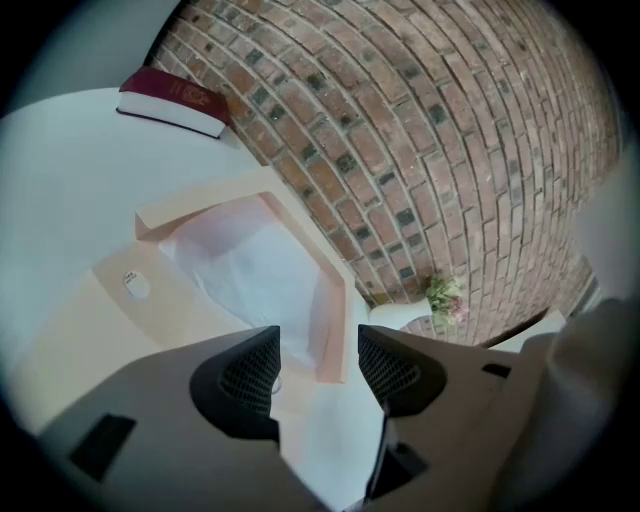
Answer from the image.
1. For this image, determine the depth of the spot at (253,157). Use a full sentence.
The spot at (253,157) appears at a camera distance of 35.5 centimeters.
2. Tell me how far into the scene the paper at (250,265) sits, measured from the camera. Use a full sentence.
In camera coordinates, the paper at (250,265) has a depth of 22.9 centimeters.
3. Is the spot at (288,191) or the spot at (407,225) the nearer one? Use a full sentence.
Of the spot at (288,191) and the spot at (407,225), the camera is closer to the spot at (288,191).
